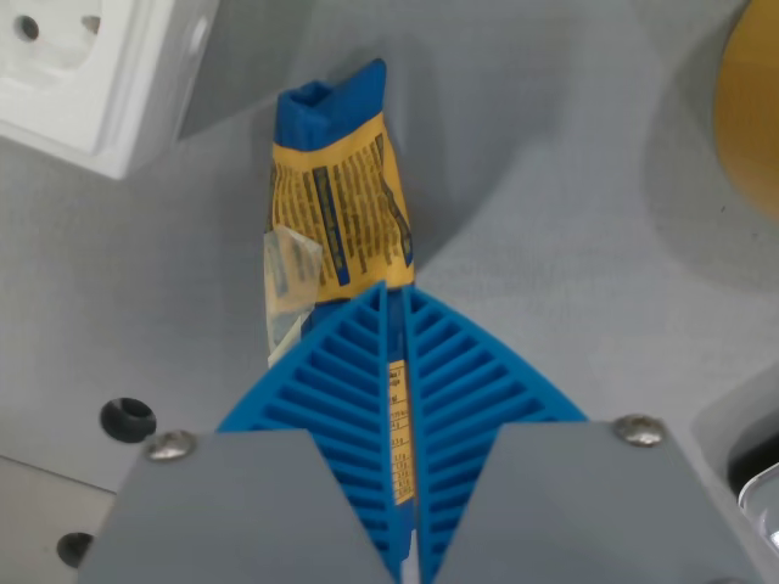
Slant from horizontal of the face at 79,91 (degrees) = 3
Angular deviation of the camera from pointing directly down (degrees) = 25
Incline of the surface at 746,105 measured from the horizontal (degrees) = 89
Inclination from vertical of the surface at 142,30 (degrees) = 52
